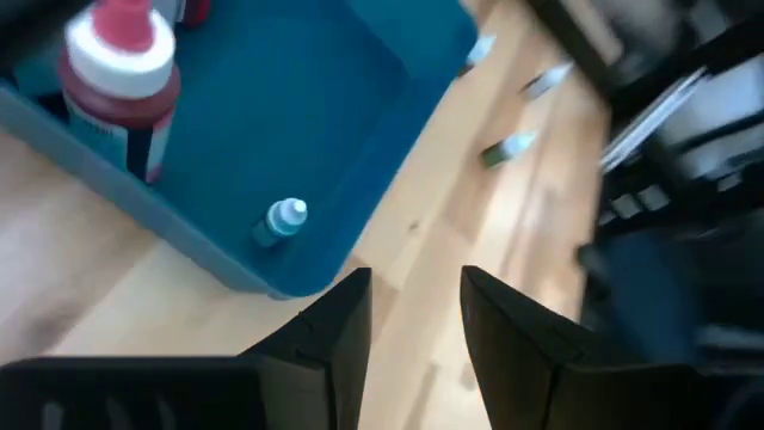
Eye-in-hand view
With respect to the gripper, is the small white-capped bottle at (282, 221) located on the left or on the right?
left
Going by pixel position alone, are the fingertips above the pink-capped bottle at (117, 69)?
no
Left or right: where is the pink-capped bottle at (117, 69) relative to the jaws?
left
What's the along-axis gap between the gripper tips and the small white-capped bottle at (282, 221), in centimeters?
7.9
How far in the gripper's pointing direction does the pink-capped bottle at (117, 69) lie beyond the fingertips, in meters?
0.024
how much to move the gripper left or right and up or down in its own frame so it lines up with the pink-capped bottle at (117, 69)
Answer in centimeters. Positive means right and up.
[-8.9, 5.8]
